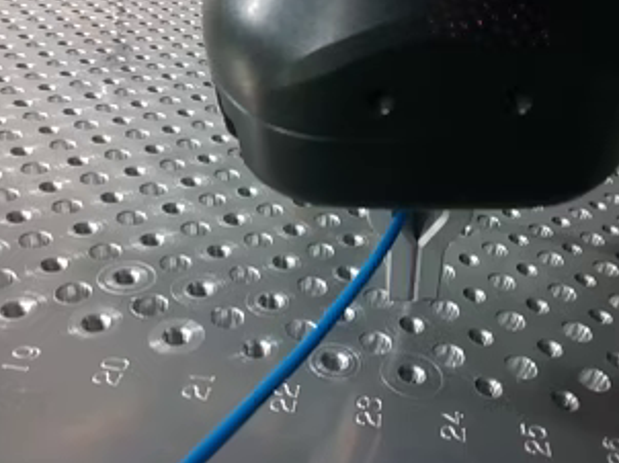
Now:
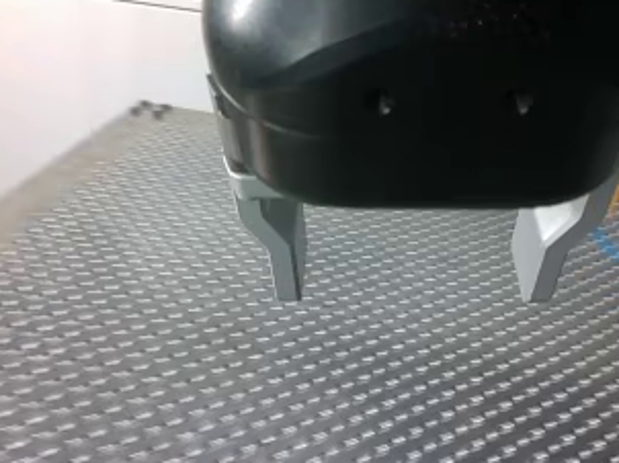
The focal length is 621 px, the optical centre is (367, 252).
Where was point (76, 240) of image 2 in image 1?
out of view
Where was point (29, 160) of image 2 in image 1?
out of view
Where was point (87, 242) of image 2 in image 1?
out of view
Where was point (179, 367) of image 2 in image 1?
out of view
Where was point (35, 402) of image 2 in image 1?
out of view
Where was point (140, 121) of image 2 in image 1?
out of view
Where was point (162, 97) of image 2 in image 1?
out of view
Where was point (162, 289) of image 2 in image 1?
out of view
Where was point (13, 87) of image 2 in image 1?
out of view
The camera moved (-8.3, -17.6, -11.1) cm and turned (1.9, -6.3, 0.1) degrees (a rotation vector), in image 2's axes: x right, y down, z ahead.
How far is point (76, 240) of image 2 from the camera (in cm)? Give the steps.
Same point in image 1: out of view, so can't triangulate
Depth ~ 55.0 cm
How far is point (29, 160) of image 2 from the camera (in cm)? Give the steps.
Same point in image 1: out of view, so can't triangulate
Depth ~ 152.8 cm
